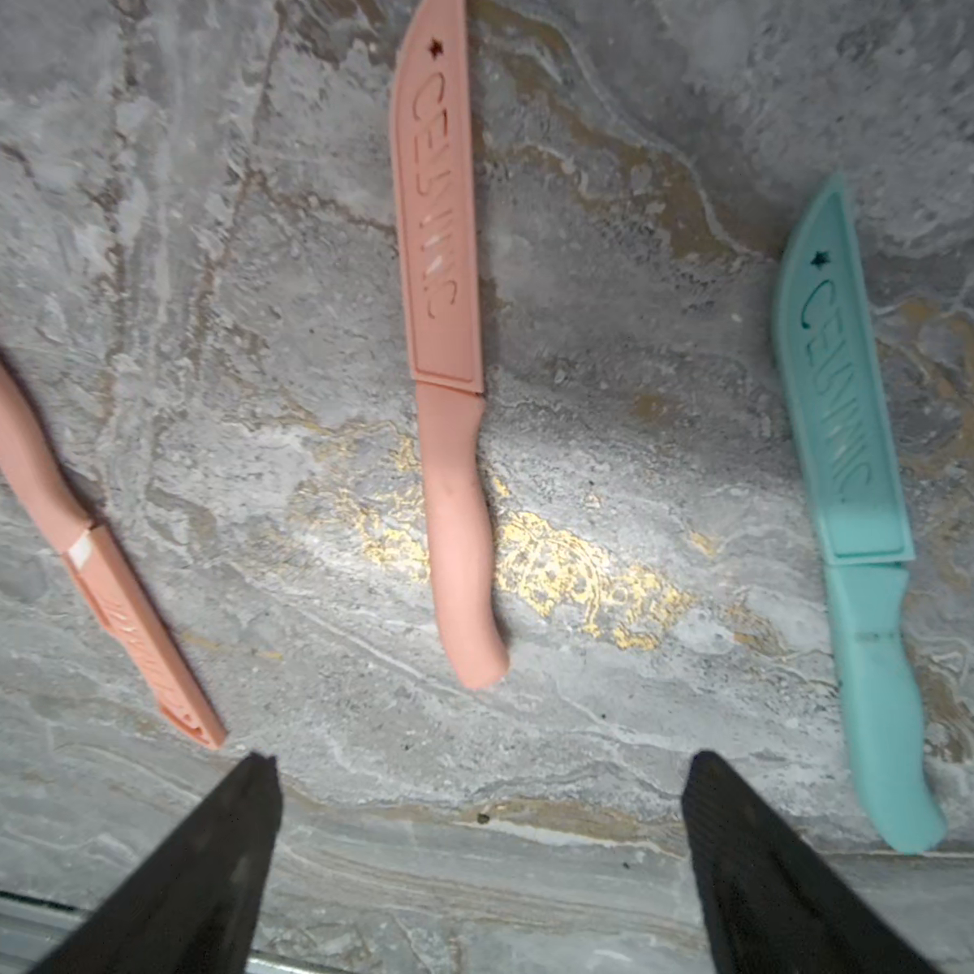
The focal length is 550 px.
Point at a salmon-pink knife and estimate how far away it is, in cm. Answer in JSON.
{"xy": [429, 109], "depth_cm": 12.6}
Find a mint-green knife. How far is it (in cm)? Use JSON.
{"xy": [825, 346], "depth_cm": 12.6}
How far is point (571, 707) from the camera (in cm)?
17.5
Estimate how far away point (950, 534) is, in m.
0.14
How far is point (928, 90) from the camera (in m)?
0.11
